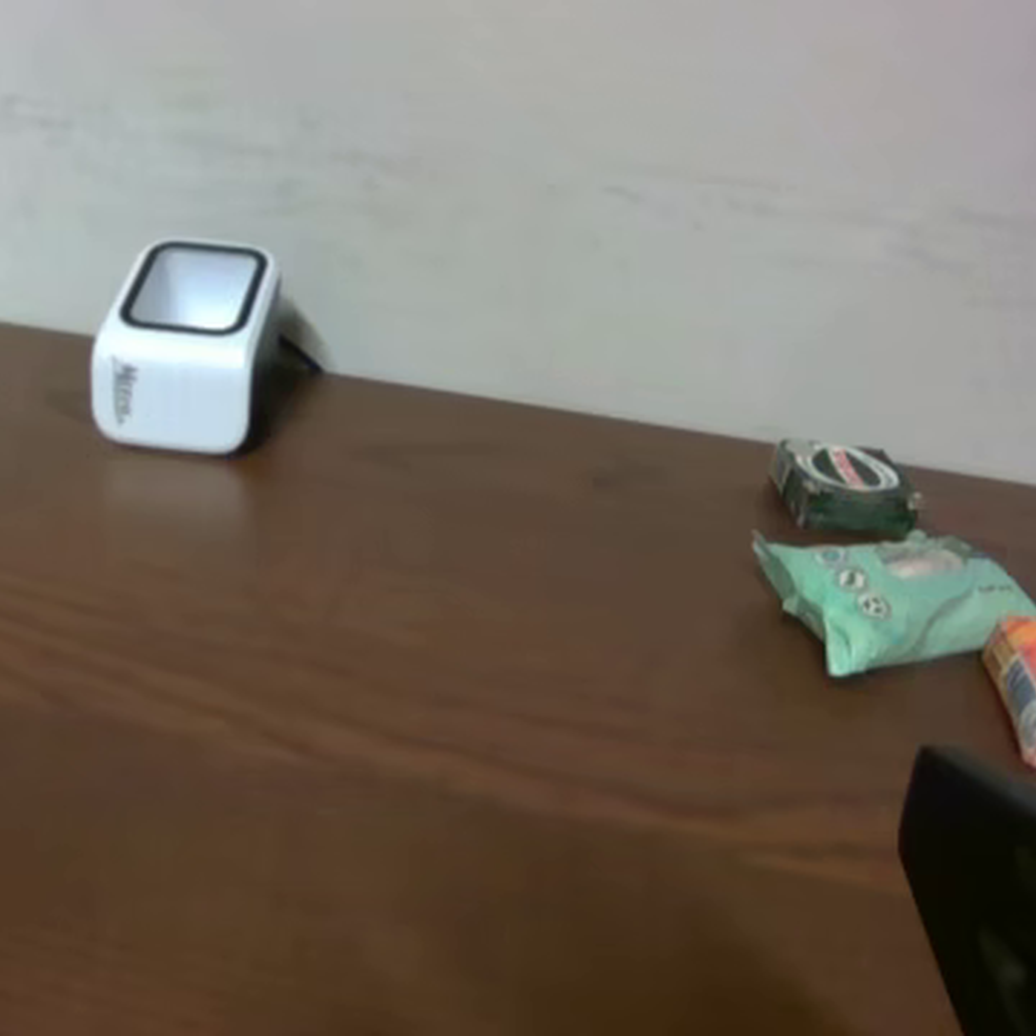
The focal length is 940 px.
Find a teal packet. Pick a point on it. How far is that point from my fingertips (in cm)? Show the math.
Where the fingertips would meet: at (398, 856), depth ≈ 9.5 cm
Teal packet: at (905, 602), depth ≈ 39.4 cm
Ahead = object depth − fingertip depth = 39.4 − 9.5 = 29.9 cm
Right of the fingertips ≈ 21.4 cm
Down from the fingertips ≈ 0.3 cm
Total distance = √(ahead² + right² + down²) = √(29.9² + 21.4² + 0.3²) = 36.8 cm
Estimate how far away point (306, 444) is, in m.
0.55
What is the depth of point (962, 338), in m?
0.55
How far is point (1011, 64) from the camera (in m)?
0.48
